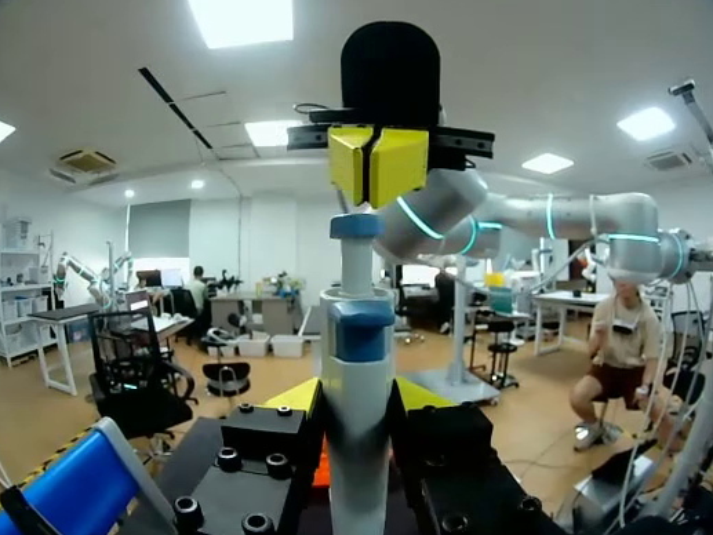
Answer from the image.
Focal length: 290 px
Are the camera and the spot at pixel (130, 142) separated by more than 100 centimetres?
Yes.
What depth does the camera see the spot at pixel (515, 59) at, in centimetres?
151.6 centimetres.
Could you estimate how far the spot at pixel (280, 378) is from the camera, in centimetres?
Its depth is about 286.9 centimetres.
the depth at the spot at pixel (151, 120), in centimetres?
About 208.8 centimetres from the camera.
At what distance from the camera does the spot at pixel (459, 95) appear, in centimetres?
Maybe 217.7 centimetres.
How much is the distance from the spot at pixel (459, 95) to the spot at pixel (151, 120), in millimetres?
It's about 2943 millimetres.
